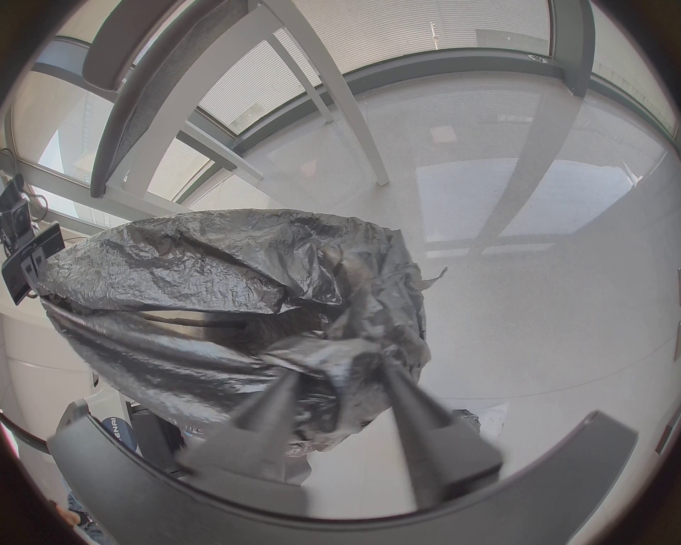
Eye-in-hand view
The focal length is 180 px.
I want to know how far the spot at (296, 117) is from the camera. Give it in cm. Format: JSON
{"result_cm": 57.7}
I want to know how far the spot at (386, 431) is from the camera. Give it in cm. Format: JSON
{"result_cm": 28.8}
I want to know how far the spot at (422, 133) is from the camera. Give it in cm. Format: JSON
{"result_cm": 36.4}
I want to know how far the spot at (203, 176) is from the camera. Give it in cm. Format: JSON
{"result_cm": 85.8}
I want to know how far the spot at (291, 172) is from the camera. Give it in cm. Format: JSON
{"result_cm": 54.1}
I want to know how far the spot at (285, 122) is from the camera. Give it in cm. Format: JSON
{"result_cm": 59.6}
